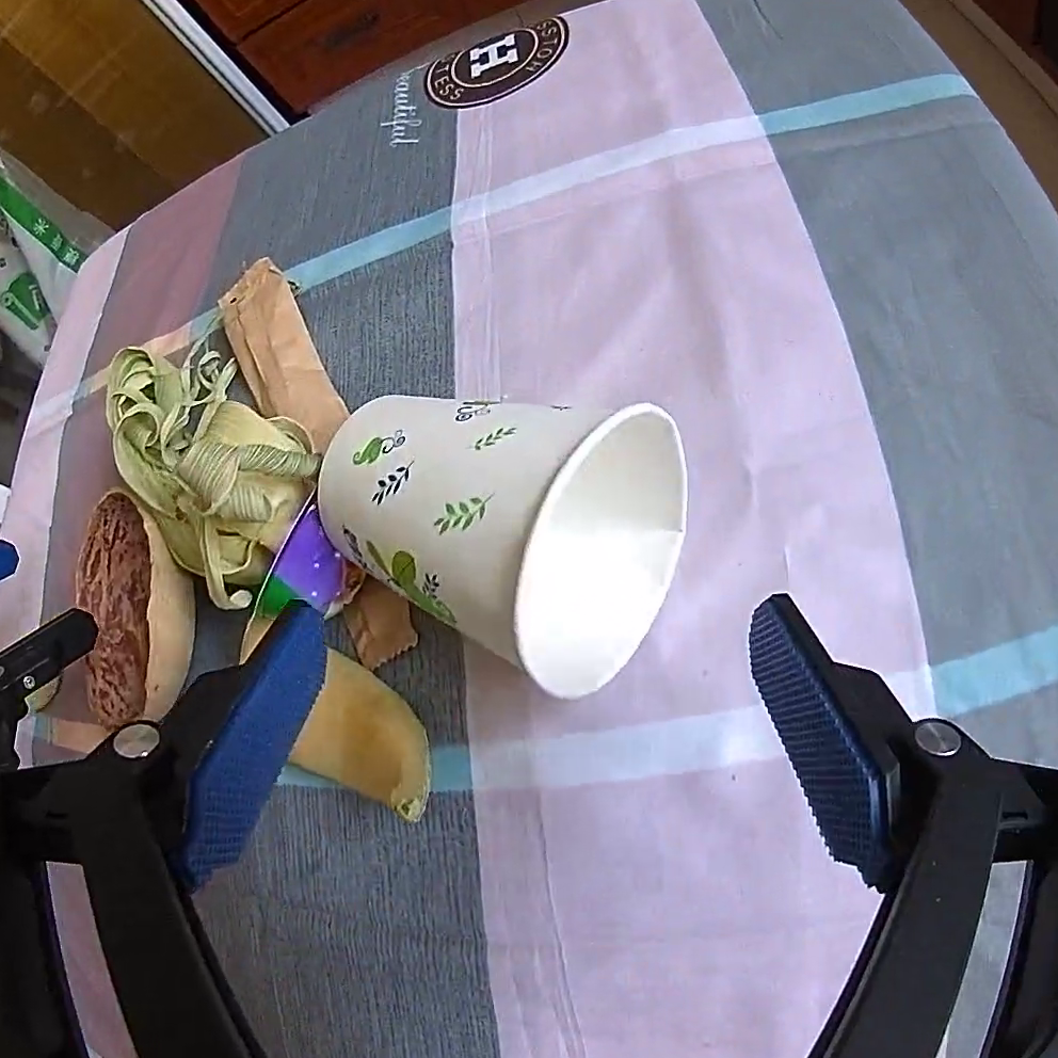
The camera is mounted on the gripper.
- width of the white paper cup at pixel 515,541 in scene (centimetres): 5.8
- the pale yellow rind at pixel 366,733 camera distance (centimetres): 17.7
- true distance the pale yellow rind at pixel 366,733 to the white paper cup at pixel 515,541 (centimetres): 9.8
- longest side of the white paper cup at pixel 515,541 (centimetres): 9.6
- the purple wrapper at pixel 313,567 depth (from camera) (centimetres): 18.1
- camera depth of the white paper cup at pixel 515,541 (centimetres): 12.4
